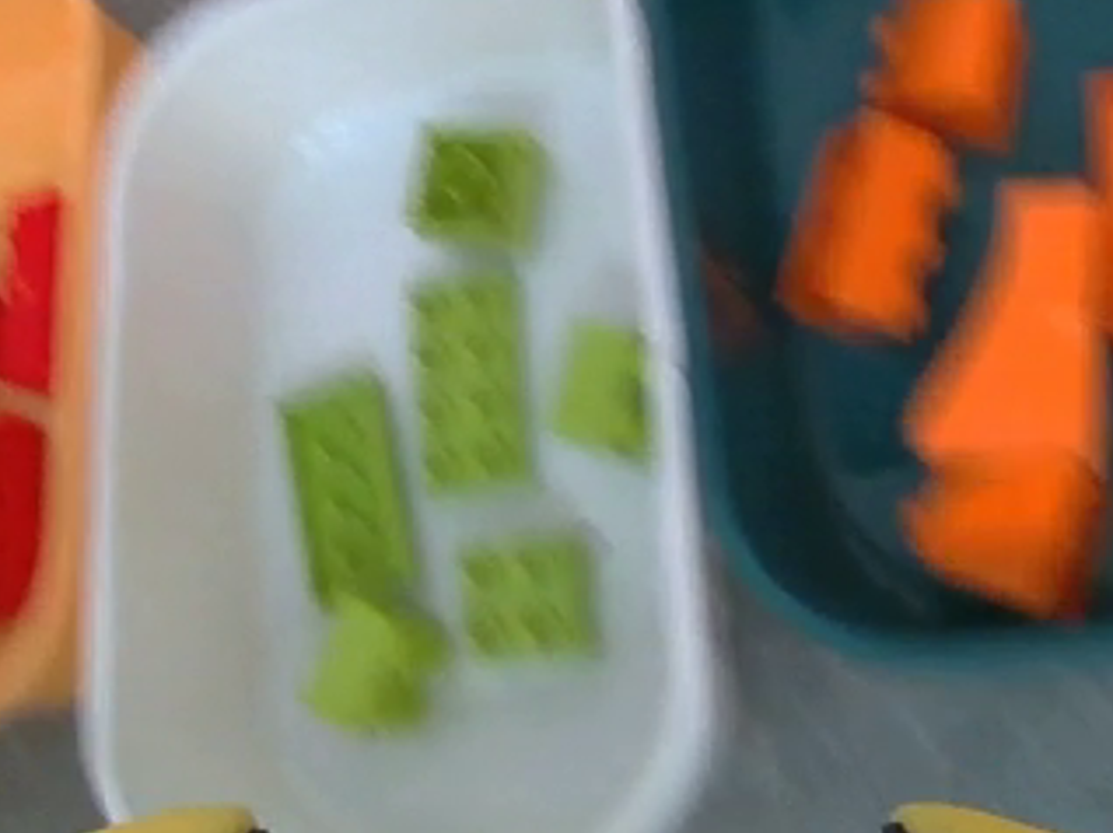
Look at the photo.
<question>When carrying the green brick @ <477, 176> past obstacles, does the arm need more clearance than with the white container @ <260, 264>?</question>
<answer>no</answer>
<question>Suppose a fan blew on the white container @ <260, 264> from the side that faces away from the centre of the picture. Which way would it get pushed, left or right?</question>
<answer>right</answer>
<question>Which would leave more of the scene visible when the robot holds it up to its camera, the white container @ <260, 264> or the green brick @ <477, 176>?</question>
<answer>the green brick</answer>
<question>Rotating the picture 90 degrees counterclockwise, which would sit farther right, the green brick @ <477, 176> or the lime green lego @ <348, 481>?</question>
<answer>the lime green lego</answer>
